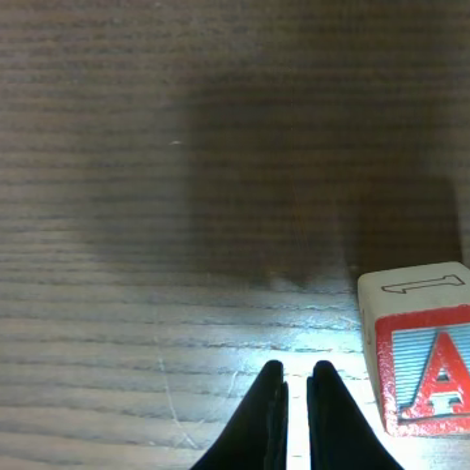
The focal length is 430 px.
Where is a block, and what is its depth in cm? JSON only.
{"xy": [440, 347], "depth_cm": 9.0}
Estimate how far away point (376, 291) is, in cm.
10.2
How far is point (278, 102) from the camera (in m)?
0.109
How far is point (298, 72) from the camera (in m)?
0.108
